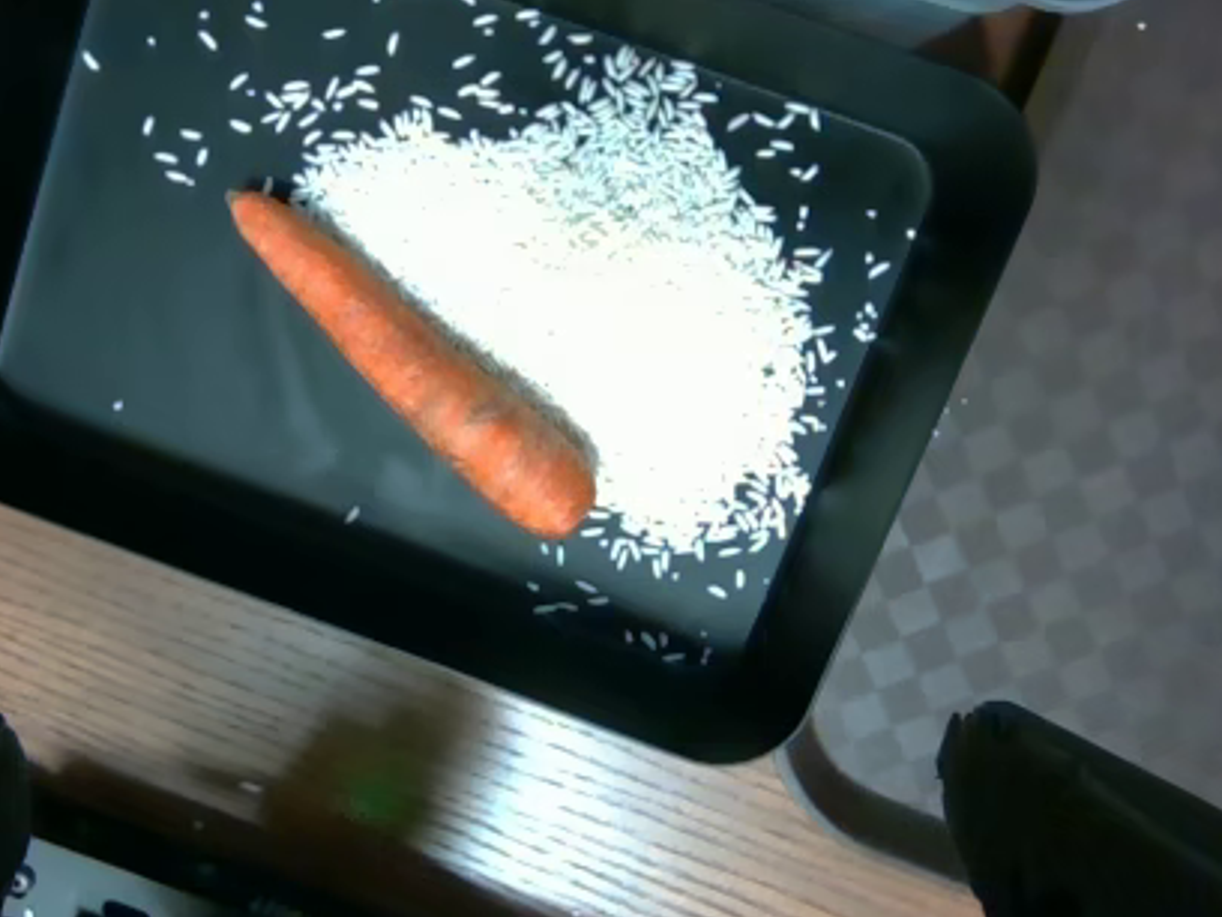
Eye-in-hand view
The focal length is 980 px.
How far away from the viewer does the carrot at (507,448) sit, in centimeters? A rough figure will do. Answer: About 27 cm
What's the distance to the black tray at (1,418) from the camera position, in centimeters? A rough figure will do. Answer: About 30 cm
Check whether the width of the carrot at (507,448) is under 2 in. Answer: Yep
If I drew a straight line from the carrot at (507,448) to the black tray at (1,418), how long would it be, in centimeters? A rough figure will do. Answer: About 16 cm
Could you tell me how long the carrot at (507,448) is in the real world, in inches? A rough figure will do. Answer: About 5 in
